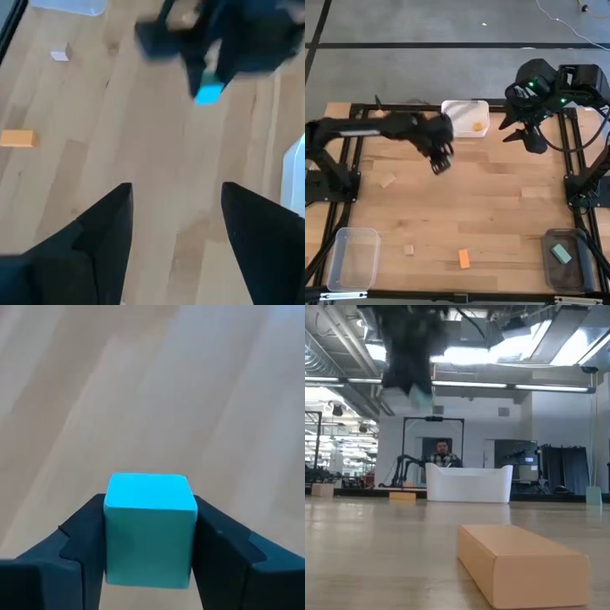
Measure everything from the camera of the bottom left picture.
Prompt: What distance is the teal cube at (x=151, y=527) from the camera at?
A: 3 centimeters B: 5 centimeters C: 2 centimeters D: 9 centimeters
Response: D

